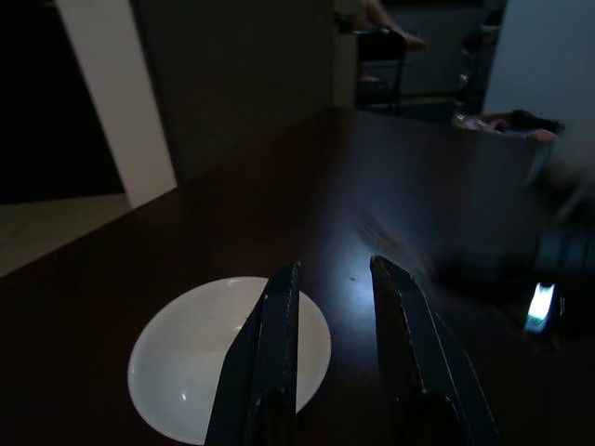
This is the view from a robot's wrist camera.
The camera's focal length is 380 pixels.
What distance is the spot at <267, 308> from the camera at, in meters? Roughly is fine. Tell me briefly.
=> The spot at <267, 308> has a depth from the camera of 0.09 meters.
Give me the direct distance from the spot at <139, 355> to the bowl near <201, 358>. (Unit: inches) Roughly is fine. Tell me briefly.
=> Going straight from the spot at <139, 355> to the bowl near <201, 358> covers 2 inches.
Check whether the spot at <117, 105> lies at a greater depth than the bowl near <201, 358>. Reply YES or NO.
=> YES.
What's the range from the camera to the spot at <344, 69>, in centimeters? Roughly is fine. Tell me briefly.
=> The camera sees the spot at <344, 69> at a depth of 101 centimeters.
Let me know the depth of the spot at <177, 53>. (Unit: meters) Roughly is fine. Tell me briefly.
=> In this image, the depth of the spot at <177, 53> is roughly 0.88 meters.
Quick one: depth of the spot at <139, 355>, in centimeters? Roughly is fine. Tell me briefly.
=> In this image, the depth of the spot at <139, 355> is roughly 29 centimeters.
